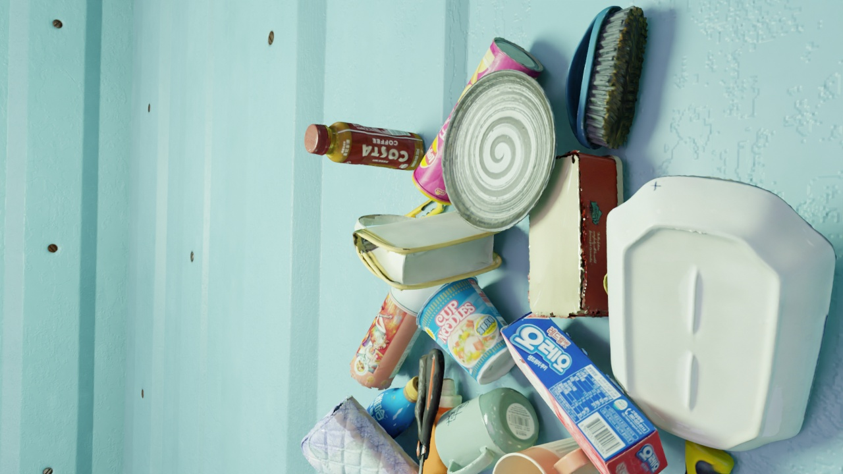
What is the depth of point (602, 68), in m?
0.595
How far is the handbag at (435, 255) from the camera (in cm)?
77.2
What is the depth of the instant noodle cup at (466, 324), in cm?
74.3
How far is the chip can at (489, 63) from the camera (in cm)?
75.9
